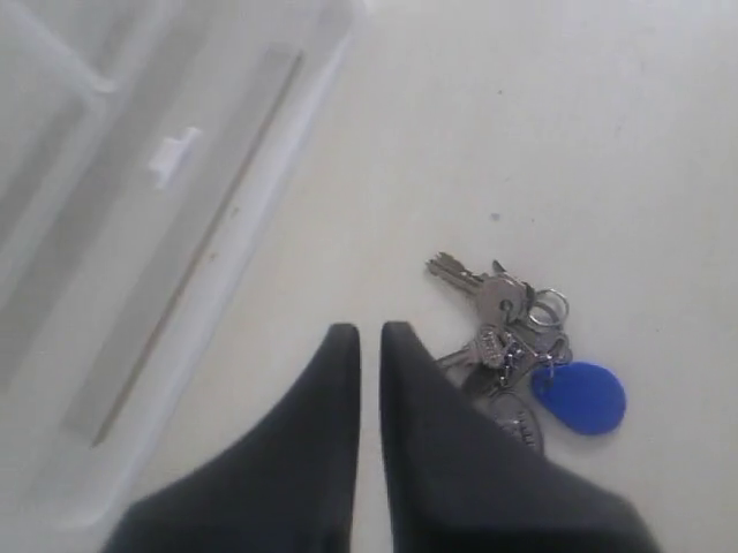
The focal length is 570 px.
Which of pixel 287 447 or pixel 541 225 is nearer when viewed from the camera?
pixel 287 447

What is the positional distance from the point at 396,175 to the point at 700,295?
0.531 ft

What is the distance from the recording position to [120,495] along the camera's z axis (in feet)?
0.96

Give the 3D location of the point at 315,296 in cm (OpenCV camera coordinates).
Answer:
(-2.8, 2.5, 30.9)

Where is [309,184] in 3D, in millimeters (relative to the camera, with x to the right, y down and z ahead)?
(-34, -39, 338)

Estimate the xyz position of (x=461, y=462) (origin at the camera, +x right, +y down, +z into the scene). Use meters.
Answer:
(0.011, 0.025, 0.067)

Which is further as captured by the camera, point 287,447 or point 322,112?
point 322,112

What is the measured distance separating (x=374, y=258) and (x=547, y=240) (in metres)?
0.09

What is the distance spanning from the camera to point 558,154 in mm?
302

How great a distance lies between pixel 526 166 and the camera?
305 millimetres

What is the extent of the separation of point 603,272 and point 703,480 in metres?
0.10

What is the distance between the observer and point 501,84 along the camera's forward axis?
329 millimetres

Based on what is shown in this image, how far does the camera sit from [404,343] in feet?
0.35

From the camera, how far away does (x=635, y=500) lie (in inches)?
9.25

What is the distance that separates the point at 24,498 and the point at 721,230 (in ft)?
1.22

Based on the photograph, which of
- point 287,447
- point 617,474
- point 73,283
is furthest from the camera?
point 73,283

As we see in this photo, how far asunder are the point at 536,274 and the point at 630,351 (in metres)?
0.05

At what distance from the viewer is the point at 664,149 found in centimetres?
28.8

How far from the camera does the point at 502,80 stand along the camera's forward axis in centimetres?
33.0

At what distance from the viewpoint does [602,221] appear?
0.28 m

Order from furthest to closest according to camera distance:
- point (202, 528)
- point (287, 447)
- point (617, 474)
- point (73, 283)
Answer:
point (73, 283) → point (617, 474) → point (287, 447) → point (202, 528)

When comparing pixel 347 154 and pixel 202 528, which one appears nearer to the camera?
pixel 202 528

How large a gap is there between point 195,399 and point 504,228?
187 millimetres
